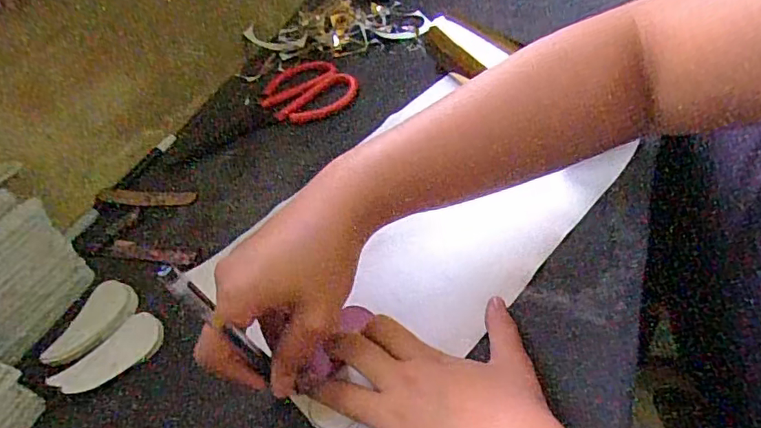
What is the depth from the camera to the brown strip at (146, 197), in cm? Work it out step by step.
Opposite edges: (96, 197), (196, 200)
Real size across the line of sight ≈ 9.1 cm
Size in the image = √((196 − 96)² + (200 − 197)²) = 100 px
Focal length ≈ 530 px
Depth = focal length × real size / size in the image = 530 × 9.1 / 100 = 48.2 cm
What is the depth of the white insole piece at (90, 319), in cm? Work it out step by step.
Opposite edges: (43, 364), (129, 285)
Real size across the line of sight ≈ 8.5 cm
Size in the image = √((129 − 43)² + (364 − 285)²) = 117 px
Depth = focal length × real size / size in the image = 530 × 8.5 / 117 = 38.5 cm
